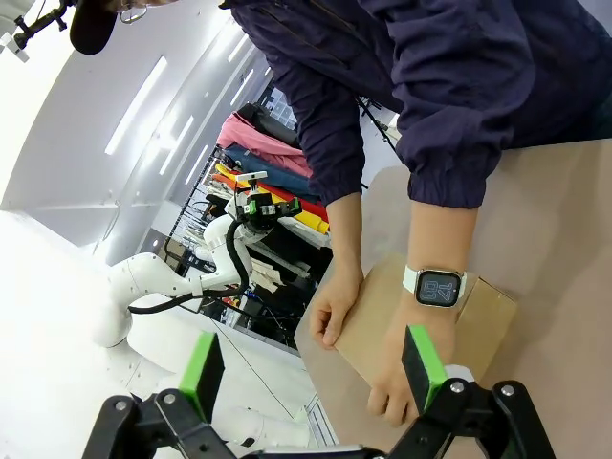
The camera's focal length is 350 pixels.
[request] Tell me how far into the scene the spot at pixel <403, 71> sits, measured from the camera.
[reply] Around 30.4 cm
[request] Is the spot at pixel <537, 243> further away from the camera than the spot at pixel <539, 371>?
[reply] Yes
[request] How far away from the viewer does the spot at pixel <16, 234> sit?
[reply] Around 154.5 cm
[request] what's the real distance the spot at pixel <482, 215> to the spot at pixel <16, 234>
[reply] Around 225.4 cm
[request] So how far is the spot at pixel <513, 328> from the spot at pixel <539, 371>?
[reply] Around 7.2 cm
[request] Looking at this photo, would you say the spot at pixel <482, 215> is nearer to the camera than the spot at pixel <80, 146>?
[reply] Yes
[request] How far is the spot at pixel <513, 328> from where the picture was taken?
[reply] Around 35.5 cm
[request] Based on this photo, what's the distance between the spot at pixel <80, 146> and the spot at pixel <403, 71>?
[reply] Around 285.1 cm
